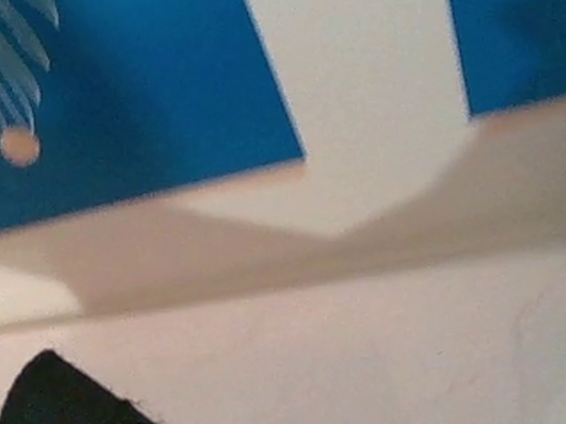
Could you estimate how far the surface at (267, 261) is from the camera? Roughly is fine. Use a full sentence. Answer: The photo places the surface at (267, 261) at a depth of 661mm.
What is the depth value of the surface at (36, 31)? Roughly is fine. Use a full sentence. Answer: In camera coordinates, the surface at (36, 31) has a depth of 498mm.
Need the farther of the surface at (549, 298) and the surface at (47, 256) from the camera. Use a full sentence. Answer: For the surface at (549, 298) versus the surface at (47, 256), the deeper object is the surface at (47, 256).
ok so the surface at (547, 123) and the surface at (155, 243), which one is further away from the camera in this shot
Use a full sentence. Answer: Between the surface at (547, 123) and the surface at (155, 243), the greater distance from the camera belongs to the surface at (155, 243).
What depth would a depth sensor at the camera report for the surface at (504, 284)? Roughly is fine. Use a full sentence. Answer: The distance from the camera to the surface at (504, 284) comes out to 590mm.
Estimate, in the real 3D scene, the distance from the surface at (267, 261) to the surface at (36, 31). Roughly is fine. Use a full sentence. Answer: Measured in 3D, the distance from the surface at (267, 261) to the surface at (36, 31) is 294mm.
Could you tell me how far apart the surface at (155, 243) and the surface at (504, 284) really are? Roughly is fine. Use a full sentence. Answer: The estimated distance from the surface at (504, 284) to the surface at (155, 243) is 302mm.
